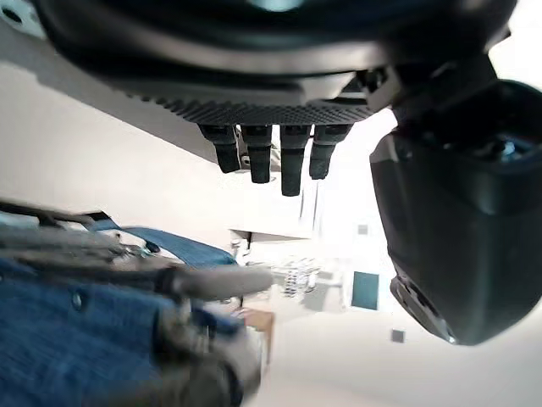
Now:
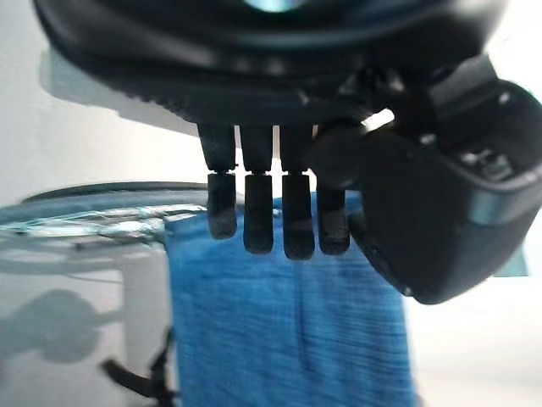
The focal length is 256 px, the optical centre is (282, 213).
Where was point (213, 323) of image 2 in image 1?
out of view
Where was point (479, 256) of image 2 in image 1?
on the gripper
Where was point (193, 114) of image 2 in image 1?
on the gripper
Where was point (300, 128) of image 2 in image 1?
on the gripper
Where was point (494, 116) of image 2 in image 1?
on the gripper
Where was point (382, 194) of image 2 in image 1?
on the gripper
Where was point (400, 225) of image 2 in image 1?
on the gripper
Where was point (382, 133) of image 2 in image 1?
on the gripper
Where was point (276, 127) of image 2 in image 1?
on the gripper
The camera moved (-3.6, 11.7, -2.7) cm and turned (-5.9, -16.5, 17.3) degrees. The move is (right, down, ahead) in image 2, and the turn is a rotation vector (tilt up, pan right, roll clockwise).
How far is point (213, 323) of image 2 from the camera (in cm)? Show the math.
Same point in image 1: out of view, so can't triangulate
Depth ≈ 20.4 cm
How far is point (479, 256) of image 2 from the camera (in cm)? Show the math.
Same point in image 1: it moves with the camera, so can't triangulate
Depth ≈ 5.5 cm
